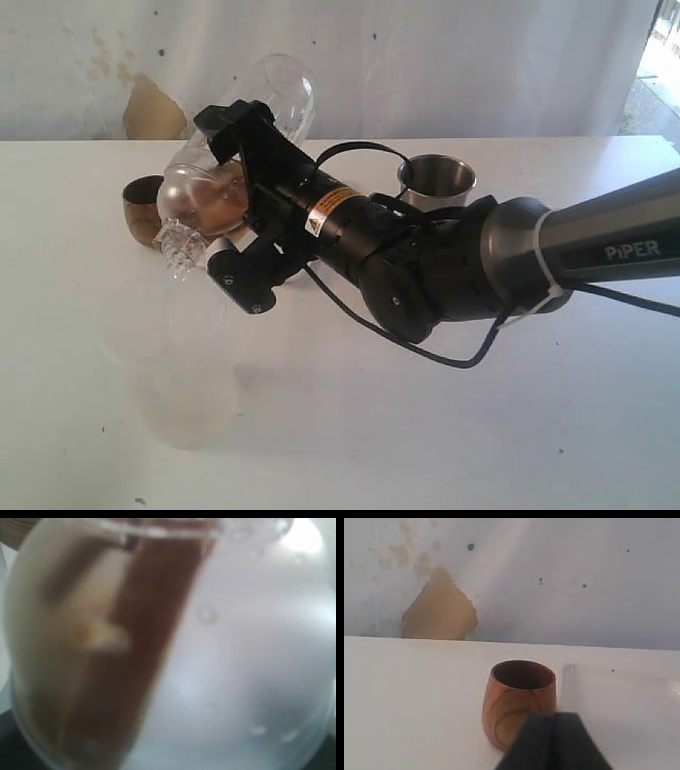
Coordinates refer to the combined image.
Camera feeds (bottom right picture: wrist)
distance camera point x=666, y=609
[A] 663 mm [B] 148 mm [C] 70 mm [D] 313 mm
-> A
Determine whether point x=470, y=609 is positioned farther from the camera than the white tray at pixel x=624, y=703.
[A] Yes [B] No
-> A
Check whether the distance from the camera to point x=531, y=631 exceeds 1400 mm.
[A] Yes [B] No
-> B
closer one? point x=375, y=644 / point x=545, y=685
[A] point x=375, y=644 [B] point x=545, y=685
-> B
What distance separates point x=584, y=679 from the camera?
[A] 264 mm [B] 58 mm [C] 564 mm [D] 124 mm
-> C
Compute the depth of point x=588, y=600 in camera coordinates.
[A] 172 mm [B] 334 mm [C] 647 mm
-> C
How far are the white tray at pixel x=624, y=703 and point x=584, y=679 from each other?
[A] 62 mm [B] 34 mm
-> A
